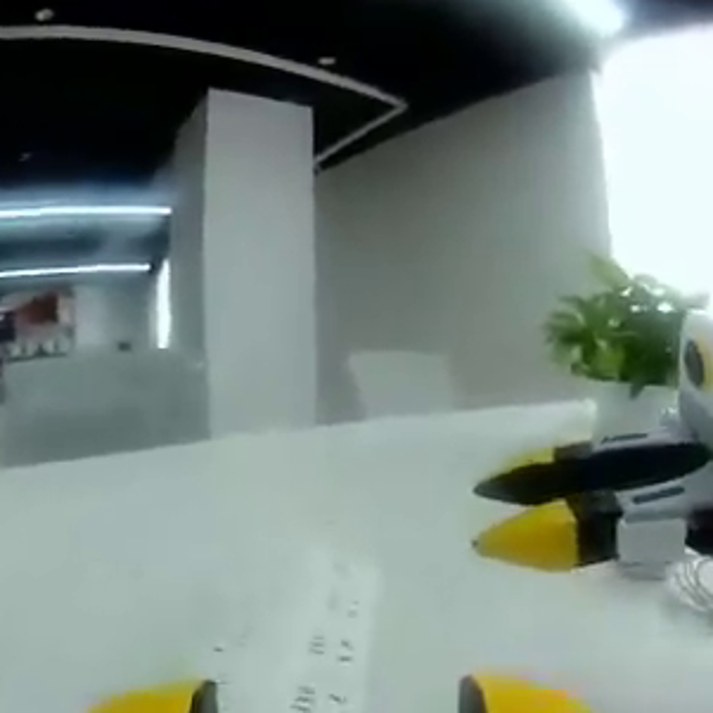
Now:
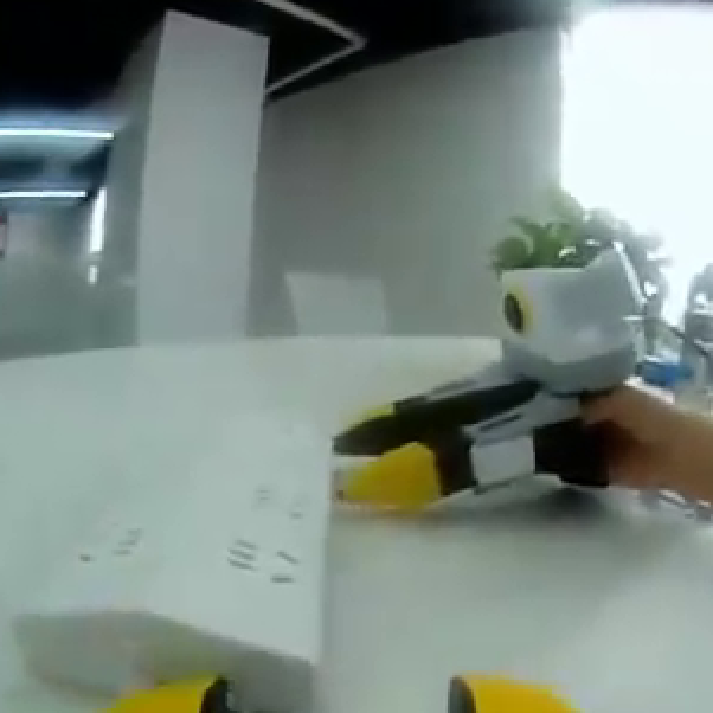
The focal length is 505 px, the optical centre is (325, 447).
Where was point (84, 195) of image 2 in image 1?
[147, 268]
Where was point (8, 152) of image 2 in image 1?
[67, 230]
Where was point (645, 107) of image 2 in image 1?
[681, 144]
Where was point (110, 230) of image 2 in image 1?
[176, 310]
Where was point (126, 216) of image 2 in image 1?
[190, 296]
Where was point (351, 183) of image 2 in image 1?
[407, 249]
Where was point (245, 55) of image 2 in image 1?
[290, 126]
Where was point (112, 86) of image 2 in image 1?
[164, 163]
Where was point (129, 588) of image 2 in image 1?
out of view
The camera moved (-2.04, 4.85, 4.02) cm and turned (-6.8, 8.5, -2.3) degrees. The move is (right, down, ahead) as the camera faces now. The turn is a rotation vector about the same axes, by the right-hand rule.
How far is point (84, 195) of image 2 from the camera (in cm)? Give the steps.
In image 1: (147, 268)
Lens distortion: too large to triangulate
Estimated depth: about 351.3 cm
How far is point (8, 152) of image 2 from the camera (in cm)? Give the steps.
In image 1: (67, 230)
Lens distortion: too large to triangulate
Estimated depth: about 283.6 cm
